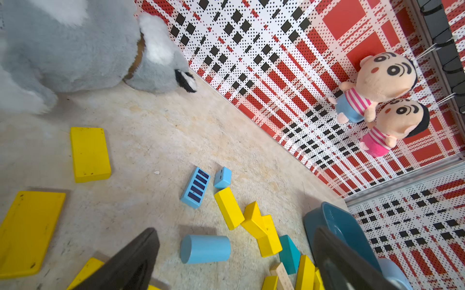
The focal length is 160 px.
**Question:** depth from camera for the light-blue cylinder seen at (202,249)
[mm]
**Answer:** 199 millimetres

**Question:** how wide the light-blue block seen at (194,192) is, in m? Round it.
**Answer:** 0.03 metres

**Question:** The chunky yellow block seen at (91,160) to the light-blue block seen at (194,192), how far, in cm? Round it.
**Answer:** 13 centimetres

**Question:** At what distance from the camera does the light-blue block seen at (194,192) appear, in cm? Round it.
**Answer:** 25 centimetres

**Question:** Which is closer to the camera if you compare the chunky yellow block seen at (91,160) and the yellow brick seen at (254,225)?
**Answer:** the chunky yellow block

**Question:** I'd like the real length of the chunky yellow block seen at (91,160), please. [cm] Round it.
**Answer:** 6 centimetres

